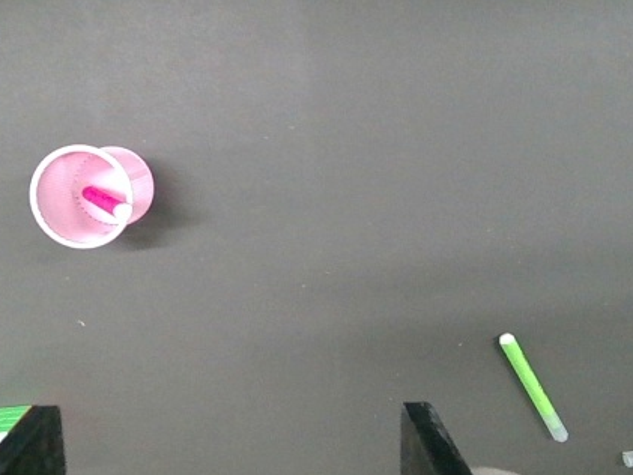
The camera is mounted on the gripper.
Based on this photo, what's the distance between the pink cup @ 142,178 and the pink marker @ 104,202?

5.7cm

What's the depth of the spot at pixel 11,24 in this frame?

54.8cm

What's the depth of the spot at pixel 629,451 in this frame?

65.6cm

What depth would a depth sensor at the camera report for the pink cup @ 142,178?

54.9cm

